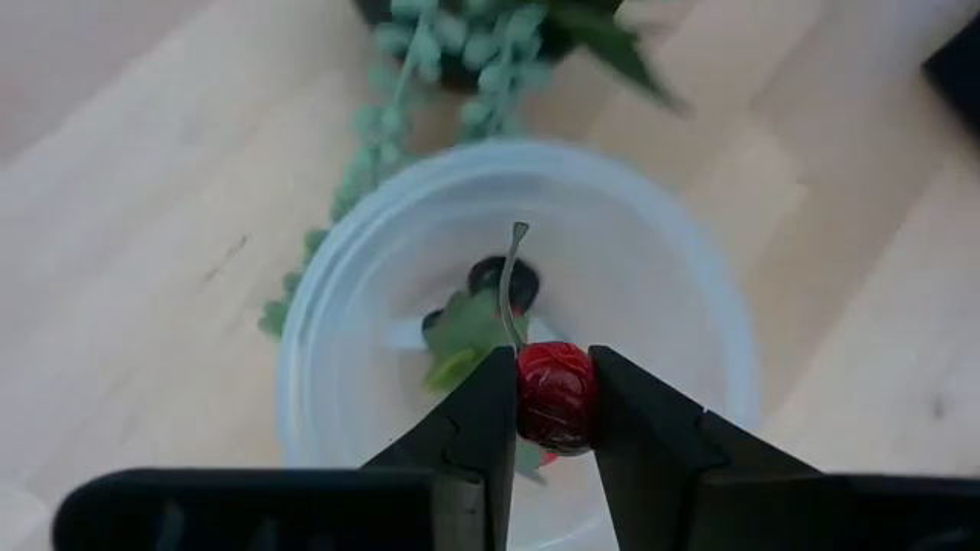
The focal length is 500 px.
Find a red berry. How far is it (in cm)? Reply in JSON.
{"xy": [555, 394], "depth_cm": 9.2}
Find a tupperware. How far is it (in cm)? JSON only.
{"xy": [331, 306], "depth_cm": 11.9}
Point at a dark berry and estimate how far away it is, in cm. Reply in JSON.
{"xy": [525, 285], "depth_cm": 19.0}
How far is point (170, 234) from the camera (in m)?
0.181
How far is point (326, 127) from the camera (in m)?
0.195
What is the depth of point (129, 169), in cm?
18.1
